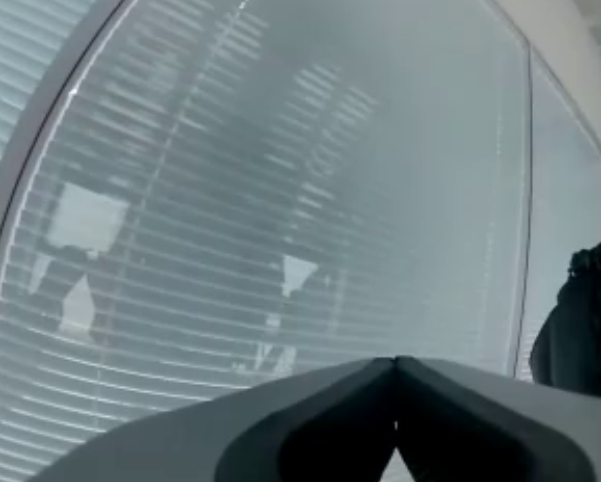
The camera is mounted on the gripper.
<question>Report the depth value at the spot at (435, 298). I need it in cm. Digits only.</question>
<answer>63.9</answer>
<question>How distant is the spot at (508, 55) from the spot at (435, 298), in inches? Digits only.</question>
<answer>38.3</answer>
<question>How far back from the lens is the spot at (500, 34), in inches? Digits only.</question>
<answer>33.7</answer>
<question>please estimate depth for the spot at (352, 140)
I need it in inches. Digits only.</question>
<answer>22.7</answer>
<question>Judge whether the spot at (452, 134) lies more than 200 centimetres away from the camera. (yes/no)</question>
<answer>no</answer>
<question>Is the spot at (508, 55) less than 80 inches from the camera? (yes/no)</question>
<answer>yes</answer>
